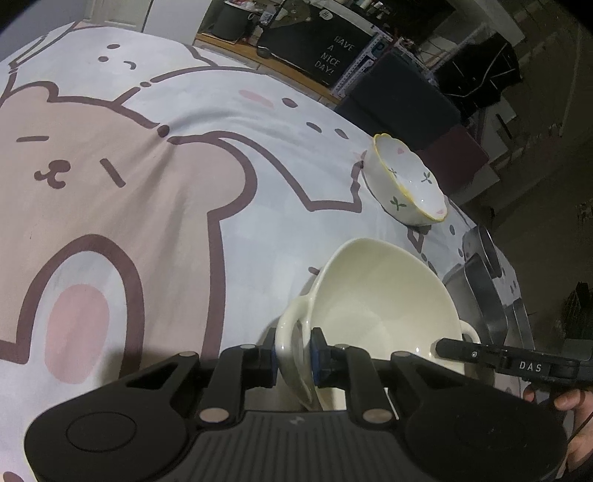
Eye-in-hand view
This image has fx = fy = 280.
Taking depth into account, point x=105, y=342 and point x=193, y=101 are 25.3 cm apart.
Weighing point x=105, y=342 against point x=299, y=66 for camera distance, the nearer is point x=105, y=342.
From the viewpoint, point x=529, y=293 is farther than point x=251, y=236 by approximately 164.0 cm.
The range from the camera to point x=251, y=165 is 24.7 cm.
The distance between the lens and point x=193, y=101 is 24.5 cm.
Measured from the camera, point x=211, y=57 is 29.9 cm away.
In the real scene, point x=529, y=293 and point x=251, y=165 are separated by 272.3 cm, point to point.
